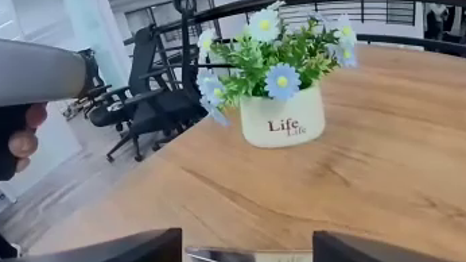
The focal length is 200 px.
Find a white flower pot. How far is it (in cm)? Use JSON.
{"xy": [282, 118], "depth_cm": 25.4}
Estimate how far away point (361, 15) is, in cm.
403.9
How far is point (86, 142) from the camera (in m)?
2.299
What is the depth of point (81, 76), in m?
0.085
